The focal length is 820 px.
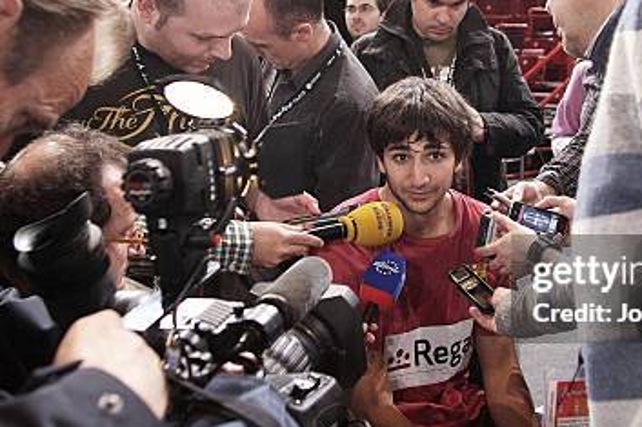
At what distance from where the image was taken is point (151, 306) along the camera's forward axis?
43.4 inches

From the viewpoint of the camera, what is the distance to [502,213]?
1.92m

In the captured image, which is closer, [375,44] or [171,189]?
[171,189]

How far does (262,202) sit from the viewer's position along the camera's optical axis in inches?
95.2

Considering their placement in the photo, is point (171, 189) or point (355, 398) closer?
point (171, 189)

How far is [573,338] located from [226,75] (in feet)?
4.79

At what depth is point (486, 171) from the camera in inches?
127

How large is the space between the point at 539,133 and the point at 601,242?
99.2 inches

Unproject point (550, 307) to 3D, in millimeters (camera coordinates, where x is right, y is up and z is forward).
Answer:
(359, -149, 1269)

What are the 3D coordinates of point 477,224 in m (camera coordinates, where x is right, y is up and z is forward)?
(0.40, -0.03, 2.05)

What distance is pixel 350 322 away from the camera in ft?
3.71

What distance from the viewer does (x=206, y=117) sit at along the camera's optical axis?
3.70 feet

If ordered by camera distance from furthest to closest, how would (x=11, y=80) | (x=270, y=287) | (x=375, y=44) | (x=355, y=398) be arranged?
(x=375, y=44) > (x=355, y=398) > (x=270, y=287) > (x=11, y=80)

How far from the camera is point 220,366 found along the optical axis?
3.20 ft

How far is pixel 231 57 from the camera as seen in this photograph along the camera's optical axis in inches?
106

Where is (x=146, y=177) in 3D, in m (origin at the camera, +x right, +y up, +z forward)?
(-0.19, 0.04, 0.92)

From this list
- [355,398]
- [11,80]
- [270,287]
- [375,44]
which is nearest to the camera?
[11,80]

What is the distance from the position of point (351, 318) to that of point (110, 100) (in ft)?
4.17

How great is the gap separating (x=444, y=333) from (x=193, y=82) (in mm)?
981

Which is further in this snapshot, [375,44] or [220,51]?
[375,44]

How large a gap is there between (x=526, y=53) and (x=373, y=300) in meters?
5.87

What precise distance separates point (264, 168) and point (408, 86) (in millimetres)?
666

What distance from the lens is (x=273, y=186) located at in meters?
2.63
